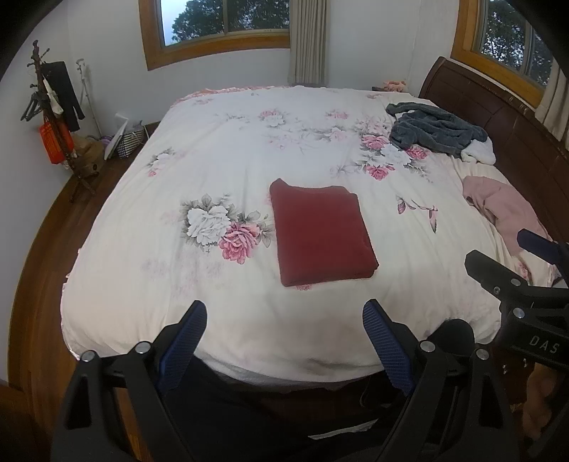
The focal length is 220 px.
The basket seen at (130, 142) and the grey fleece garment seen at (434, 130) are 254 cm apart.
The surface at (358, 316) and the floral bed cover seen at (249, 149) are 74 cm apart.
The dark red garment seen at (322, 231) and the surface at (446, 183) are 63 cm apart.
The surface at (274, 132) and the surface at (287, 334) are 88 cm apart.
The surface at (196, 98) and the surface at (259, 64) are 80 cm apart.
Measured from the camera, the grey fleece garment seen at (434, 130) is 81 cm away.
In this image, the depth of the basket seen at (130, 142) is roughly 165 cm.
